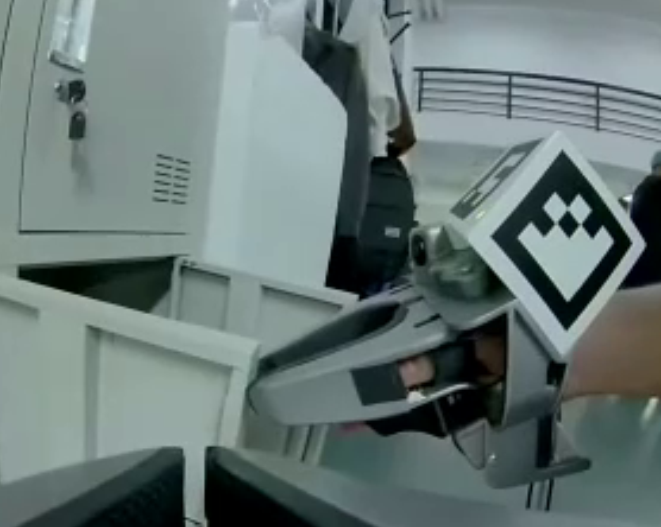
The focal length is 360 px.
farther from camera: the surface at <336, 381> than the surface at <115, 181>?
No
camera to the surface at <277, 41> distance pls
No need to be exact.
About 56 cm
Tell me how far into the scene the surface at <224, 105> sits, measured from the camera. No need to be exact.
About 53 cm
